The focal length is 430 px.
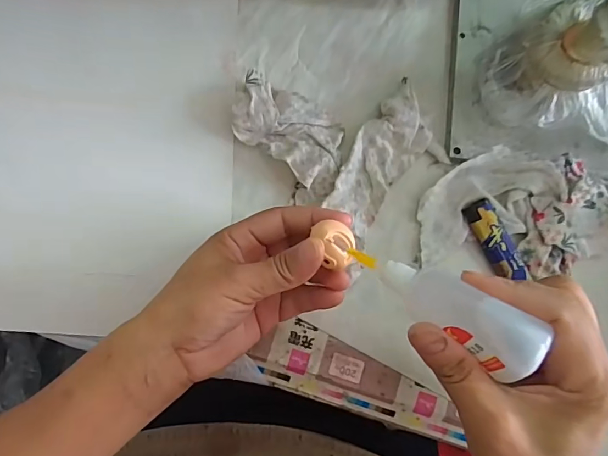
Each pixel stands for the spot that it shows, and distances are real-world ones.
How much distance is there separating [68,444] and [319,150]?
25.1 cm

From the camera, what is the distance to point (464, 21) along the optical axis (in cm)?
36.0

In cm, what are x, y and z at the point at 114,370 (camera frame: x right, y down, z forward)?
(-10.9, 8.1, 23.7)

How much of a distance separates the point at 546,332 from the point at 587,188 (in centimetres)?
17.6

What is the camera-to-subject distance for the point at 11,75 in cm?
30.8

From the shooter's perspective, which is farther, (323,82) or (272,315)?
(323,82)

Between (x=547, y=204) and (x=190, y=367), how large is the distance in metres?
0.277

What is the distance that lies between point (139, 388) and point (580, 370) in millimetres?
224

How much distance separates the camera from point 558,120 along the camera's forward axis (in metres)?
0.343

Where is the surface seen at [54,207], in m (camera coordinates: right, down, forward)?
(-0.187, -0.015, 0.307)

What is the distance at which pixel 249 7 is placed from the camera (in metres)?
0.341

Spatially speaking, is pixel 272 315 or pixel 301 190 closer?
pixel 272 315

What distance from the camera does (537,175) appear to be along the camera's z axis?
0.336m

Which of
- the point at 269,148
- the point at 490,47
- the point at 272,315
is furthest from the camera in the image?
the point at 490,47

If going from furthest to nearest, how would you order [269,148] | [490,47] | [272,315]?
[490,47] > [269,148] > [272,315]

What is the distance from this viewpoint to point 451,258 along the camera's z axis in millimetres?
333

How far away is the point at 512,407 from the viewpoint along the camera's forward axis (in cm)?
21.5

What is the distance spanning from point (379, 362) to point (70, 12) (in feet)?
1.168

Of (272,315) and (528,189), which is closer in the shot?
(272,315)

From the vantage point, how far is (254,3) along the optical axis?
0.342 m

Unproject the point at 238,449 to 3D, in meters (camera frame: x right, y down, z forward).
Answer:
(-0.055, 0.184, 0.354)

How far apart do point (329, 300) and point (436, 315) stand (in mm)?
70

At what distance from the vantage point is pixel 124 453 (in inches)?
13.57
